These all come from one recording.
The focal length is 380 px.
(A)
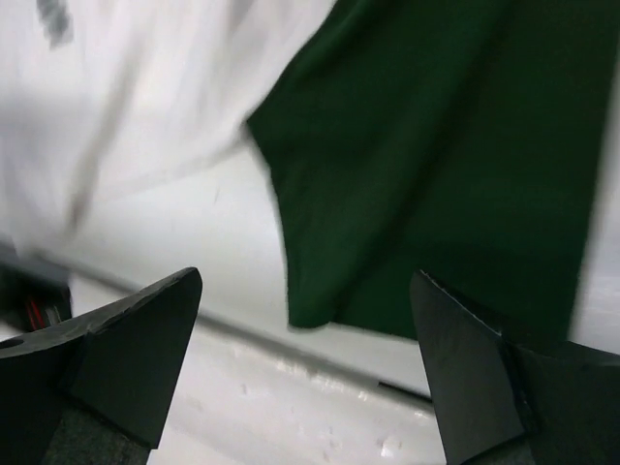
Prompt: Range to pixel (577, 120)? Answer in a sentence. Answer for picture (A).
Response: Its depth is about 0.184 meters.

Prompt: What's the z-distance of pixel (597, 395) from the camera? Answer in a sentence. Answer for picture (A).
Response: I'd say 0.050 meters.

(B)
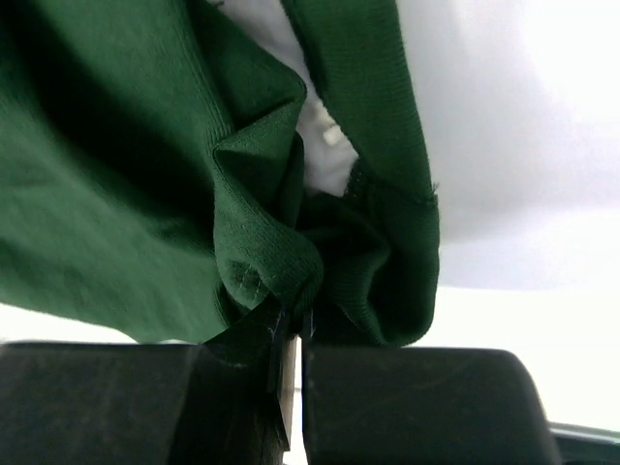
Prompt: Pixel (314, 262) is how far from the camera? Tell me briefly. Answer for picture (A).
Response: 0.264 meters or so.

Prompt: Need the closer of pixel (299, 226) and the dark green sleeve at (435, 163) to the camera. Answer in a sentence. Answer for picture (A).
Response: Pretty sure it's the dark green sleeve at (435, 163).

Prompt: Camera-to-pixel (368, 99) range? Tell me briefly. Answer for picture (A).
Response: 0.222 meters from the camera.

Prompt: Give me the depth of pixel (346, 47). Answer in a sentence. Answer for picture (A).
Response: It's roughly 0.216 meters from the lens.

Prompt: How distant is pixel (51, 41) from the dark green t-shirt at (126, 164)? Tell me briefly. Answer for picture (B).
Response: 0.041 meters or so.

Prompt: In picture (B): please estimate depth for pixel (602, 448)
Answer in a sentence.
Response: It's about 0.243 meters away.

